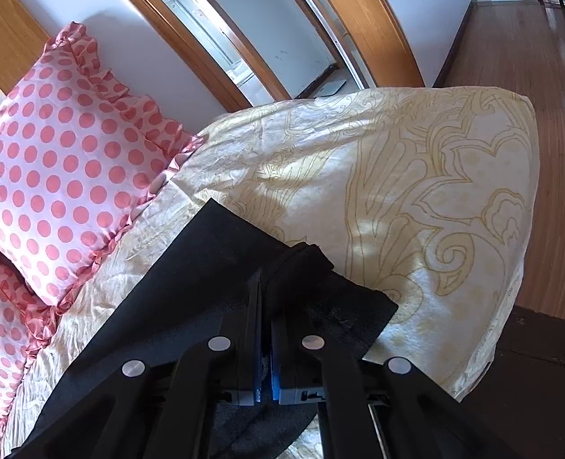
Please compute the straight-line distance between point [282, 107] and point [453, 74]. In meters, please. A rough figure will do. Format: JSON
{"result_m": 1.81}
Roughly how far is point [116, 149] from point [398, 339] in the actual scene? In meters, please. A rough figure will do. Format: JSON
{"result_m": 0.45}
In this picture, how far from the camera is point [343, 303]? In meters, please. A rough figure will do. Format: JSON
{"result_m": 0.11}
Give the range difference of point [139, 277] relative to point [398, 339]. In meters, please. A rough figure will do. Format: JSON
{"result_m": 0.16}
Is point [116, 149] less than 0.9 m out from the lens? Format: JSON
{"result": true}
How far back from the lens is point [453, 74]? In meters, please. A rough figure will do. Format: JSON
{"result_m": 1.39}
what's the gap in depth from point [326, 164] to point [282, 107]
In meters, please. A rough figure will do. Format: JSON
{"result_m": 0.13}
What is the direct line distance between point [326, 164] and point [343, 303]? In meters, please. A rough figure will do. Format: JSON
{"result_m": 0.12}
